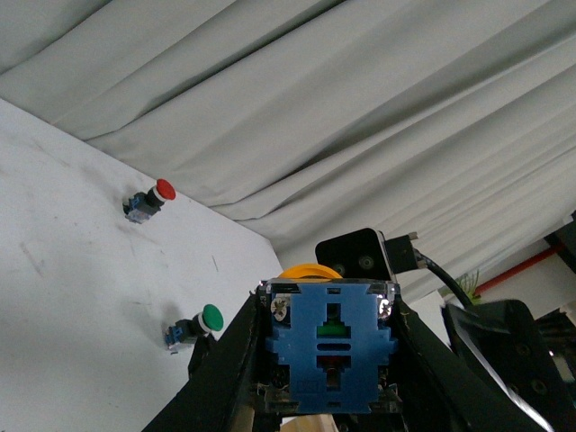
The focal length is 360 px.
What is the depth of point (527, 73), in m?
0.736
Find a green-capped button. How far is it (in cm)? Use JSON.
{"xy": [211, 314], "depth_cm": 46.3}
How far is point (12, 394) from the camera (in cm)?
29.0
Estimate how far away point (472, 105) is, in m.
0.765
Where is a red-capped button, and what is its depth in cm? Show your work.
Pixel: (166, 191)
Edge pixels: (157, 181), (174, 198)
Apparent size = sqrt((174 - 157)^2 + (198 - 181)^2) = 24 px
Actual size ≈ 3.6 cm
Distance = focal length * actual size / apparent size = 360 * 3.6 / 24 = 54.0 cm
